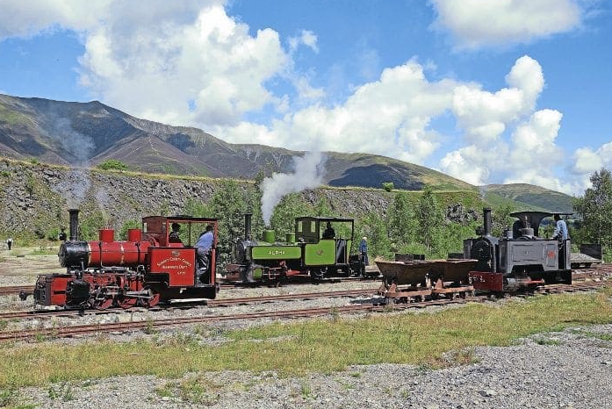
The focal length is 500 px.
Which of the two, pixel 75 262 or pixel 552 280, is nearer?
pixel 75 262

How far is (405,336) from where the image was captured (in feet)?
36.0

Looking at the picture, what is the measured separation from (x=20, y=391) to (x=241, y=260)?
45.2ft

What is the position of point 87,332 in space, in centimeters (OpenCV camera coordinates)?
(-490, 286, 1118)

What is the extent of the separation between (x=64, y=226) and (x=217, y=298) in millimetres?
39196

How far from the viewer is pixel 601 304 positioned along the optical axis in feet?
49.7

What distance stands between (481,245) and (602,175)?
1355 inches

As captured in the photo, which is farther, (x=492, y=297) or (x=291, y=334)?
(x=492, y=297)

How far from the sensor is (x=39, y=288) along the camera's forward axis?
13562 mm

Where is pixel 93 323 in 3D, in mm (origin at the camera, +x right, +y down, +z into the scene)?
(-5271, 2952, 12388)

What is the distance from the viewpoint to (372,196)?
251ft

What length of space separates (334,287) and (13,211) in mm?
40334

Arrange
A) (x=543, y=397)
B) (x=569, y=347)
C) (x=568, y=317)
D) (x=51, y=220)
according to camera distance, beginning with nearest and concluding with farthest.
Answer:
1. (x=543, y=397)
2. (x=569, y=347)
3. (x=568, y=317)
4. (x=51, y=220)

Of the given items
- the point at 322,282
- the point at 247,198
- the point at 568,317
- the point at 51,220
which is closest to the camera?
the point at 568,317

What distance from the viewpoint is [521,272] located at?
17.6m

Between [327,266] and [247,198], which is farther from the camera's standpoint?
[247,198]

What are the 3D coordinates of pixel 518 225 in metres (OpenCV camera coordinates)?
(7.76, 0.76, 18.52)

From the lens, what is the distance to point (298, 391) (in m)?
7.28

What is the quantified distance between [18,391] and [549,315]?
12445 millimetres

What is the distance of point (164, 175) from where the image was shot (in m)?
63.7

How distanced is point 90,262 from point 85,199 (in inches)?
1769

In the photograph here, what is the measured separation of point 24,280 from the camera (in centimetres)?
2181

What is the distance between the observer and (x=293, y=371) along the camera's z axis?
8231mm
